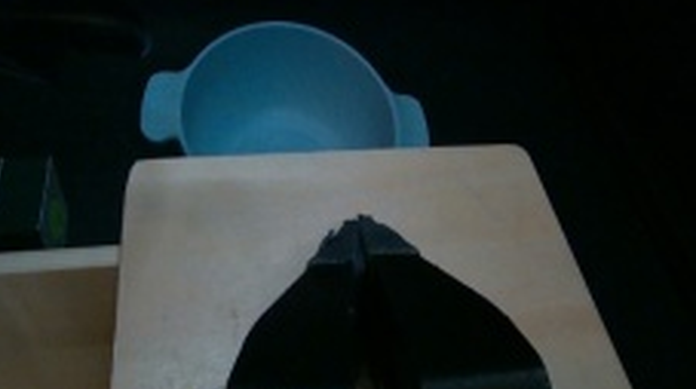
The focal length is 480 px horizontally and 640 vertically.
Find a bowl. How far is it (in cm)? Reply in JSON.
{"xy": [280, 105], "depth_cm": 34.3}
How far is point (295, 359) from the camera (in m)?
0.078
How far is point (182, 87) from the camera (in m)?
0.276
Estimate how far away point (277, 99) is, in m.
0.341
